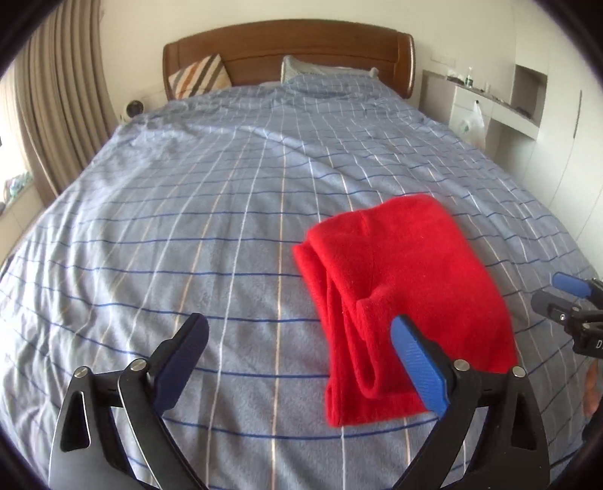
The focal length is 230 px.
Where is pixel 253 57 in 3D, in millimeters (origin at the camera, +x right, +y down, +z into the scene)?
(-297, -1265, 1118)

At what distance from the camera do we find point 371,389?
11.2 cm

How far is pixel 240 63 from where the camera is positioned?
3.748 feet

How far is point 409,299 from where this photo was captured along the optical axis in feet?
0.513

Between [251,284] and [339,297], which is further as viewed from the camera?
[251,284]

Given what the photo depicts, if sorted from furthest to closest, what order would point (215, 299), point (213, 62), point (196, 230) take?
point (213, 62) > point (196, 230) > point (215, 299)

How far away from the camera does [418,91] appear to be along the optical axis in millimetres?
1376

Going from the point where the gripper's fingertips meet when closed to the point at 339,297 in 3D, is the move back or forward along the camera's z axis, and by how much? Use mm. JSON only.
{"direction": "forward", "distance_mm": 58}

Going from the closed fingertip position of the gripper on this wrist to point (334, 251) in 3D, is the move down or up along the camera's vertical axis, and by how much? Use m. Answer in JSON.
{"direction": "up", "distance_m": 0.034}

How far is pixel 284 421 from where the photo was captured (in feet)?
0.446

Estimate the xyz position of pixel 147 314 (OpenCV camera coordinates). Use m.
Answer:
(-0.154, 0.065, 0.194)

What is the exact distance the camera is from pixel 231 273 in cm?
23.6

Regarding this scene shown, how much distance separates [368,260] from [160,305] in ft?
0.693

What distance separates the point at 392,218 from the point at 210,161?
1.268ft

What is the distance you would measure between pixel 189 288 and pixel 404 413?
0.746ft

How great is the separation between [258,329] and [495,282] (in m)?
0.280

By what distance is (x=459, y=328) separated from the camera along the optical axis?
0.438ft

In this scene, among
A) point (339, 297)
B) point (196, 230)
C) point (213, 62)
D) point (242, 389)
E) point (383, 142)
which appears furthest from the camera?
point (213, 62)

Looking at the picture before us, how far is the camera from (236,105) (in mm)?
861

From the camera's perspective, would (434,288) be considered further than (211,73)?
No

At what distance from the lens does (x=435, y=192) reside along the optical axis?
13.43 inches

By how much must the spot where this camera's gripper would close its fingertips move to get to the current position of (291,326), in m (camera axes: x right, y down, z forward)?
(-0.006, 0.032, 0.065)

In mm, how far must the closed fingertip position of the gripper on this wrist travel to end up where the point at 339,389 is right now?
65

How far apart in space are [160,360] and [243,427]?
114 millimetres

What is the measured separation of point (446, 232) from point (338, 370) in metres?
0.201

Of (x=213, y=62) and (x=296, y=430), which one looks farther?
(x=213, y=62)

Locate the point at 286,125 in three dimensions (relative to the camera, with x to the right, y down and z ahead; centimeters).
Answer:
(-3.5, -38.1, 63.7)
